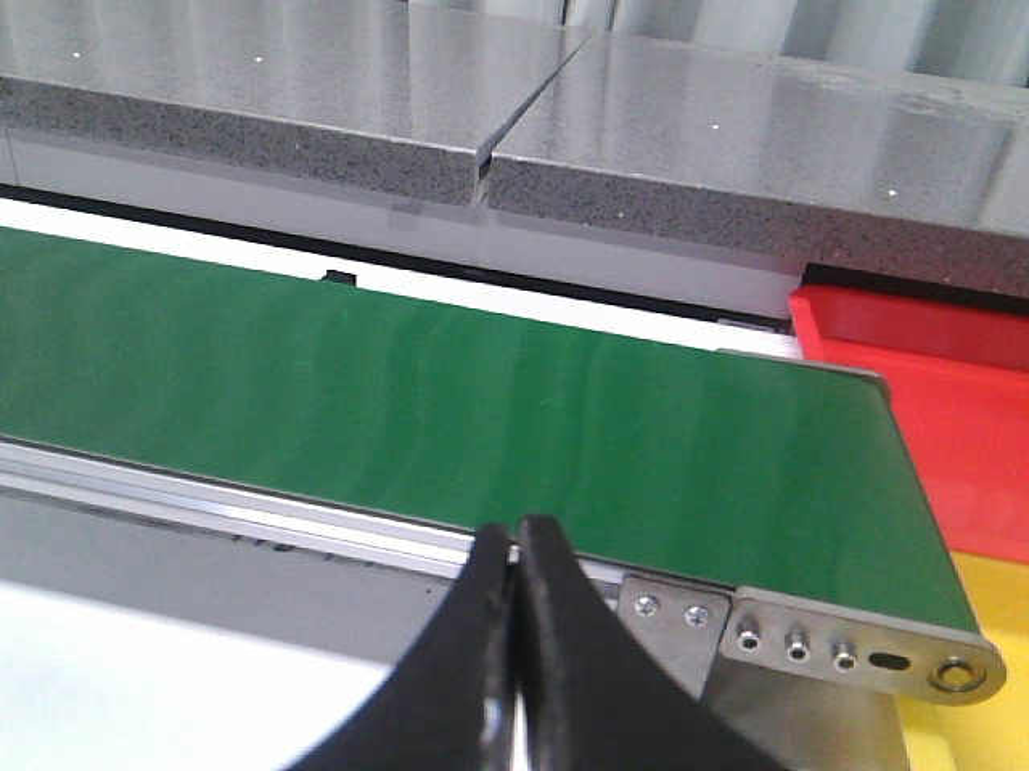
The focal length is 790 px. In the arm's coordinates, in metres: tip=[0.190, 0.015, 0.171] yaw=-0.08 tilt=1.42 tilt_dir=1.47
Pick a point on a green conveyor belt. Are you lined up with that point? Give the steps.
Green conveyor belt: at (716, 466)
Spot straight below the gripper: below the image
Gap right in the image ≈ 0.081 m
Gap up in the image ≈ 0.154 m
Image right, in the arm's axes = (cos(yaw), sin(yaw)) = (cos(-0.08), sin(-0.08)) = (0.997, -0.080)
Image up, in the arm's axes = (-sin(yaw), cos(yaw)) = (0.080, 0.997)
Move = gap right * image right + gap up * image up = 0.081 * (0.997, -0.080) + 0.154 * (0.080, 0.997) = (0.093, 0.147) m
Target = tip + move = (0.190, 0.015) + (0.093, 0.147) = (0.283, 0.162) m
Length of the move = sqrt(0.093^2 + 0.147^2) = 0.174 m
Lined up (within 0.02 m)? 0.174 >= 0.02, so no
